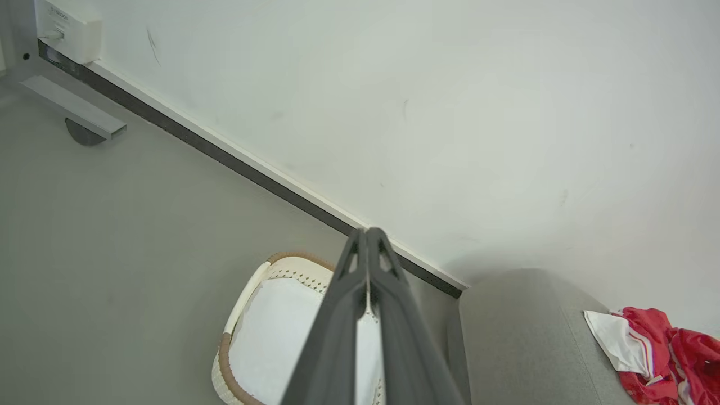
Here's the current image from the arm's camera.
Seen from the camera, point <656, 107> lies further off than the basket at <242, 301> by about 137 mm.
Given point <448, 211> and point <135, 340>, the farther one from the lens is point <448, 211>.
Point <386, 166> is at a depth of 637 mm.
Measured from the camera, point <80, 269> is 397 mm away.
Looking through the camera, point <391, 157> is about 620 mm away.
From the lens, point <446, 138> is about 575 mm away.
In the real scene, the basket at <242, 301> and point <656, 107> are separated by 777 mm, point to point.
